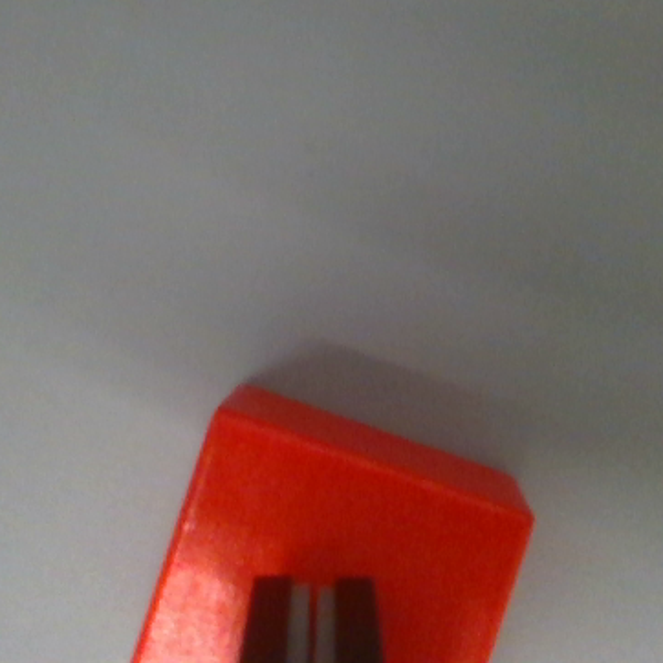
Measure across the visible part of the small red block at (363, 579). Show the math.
Real size ≈ 4.3 cm
Edge pixels: (180, 520), (499, 624)
Apparent size = √((499 − 180)² + (624 − 520)²) = 336 px
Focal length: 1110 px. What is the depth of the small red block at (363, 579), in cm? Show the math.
Depth = focal length × real size / apparent size = 1110 × 4.3 / 336 = 14.2 cm
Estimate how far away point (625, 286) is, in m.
0.164
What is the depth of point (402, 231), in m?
0.166
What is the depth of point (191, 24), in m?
0.167
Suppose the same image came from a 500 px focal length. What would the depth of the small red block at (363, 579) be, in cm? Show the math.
Depth = focal length × real size / apparent size = 500 × 4.3 / 336 = 6.4 cm
